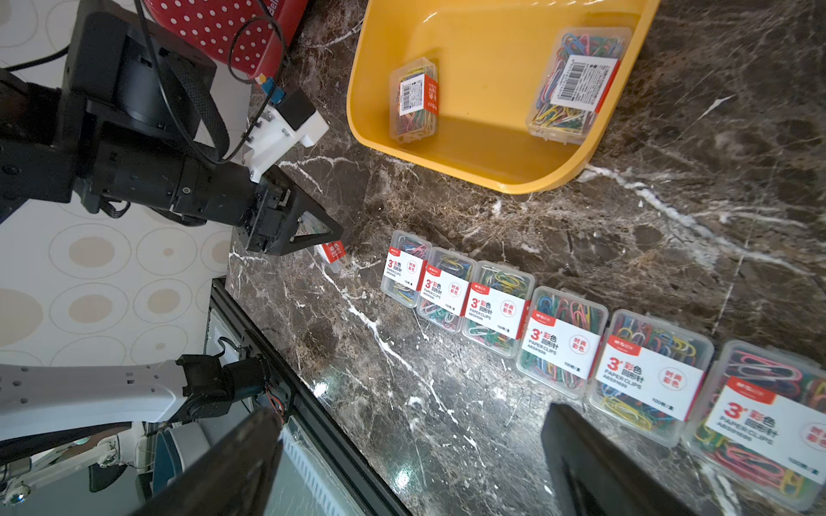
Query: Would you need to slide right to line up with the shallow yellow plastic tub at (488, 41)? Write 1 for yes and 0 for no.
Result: 1
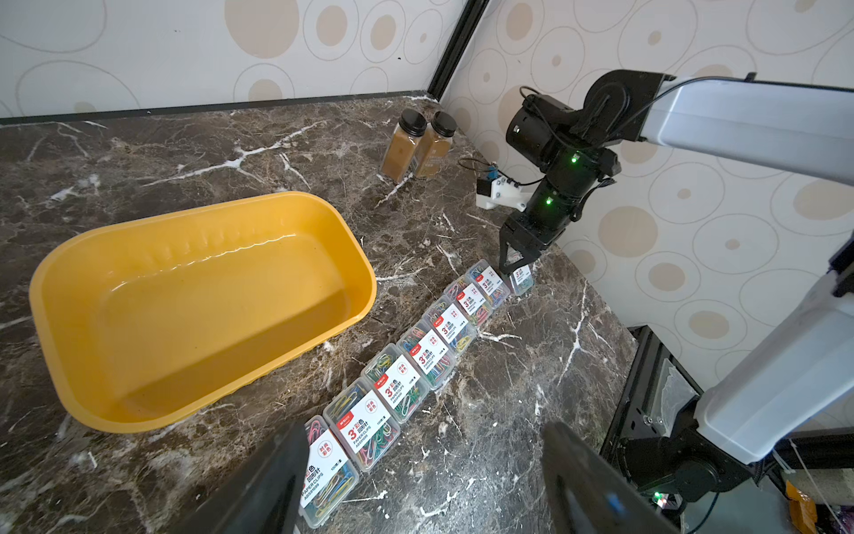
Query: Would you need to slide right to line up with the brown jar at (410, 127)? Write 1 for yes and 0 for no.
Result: 0
